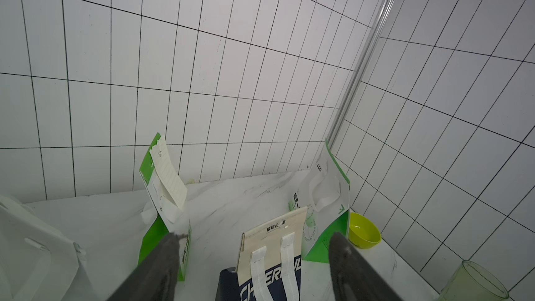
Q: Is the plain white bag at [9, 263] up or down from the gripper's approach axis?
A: down
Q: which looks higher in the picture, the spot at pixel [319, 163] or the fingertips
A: the spot at pixel [319, 163]
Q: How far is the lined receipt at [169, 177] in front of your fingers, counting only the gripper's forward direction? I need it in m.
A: 0.265
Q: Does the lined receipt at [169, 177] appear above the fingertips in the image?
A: yes
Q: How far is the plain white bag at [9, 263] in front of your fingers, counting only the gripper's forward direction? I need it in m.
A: 0.090
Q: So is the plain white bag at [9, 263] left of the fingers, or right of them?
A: left
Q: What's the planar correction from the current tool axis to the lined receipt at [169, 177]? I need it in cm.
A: left: 15.9; down: 19.1
